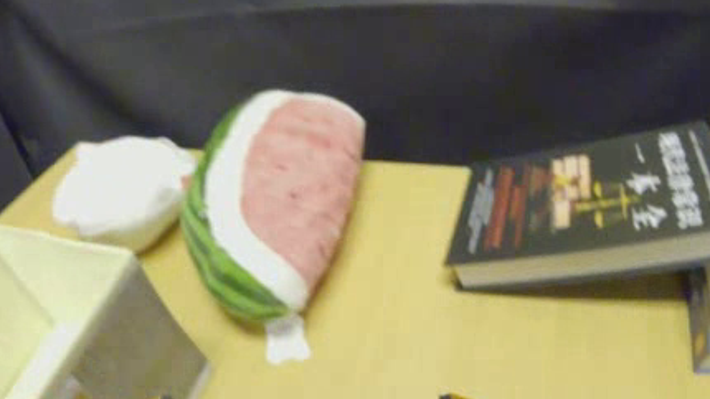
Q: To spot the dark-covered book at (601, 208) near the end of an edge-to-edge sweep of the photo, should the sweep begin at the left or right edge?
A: left
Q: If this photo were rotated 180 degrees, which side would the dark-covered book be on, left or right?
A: left
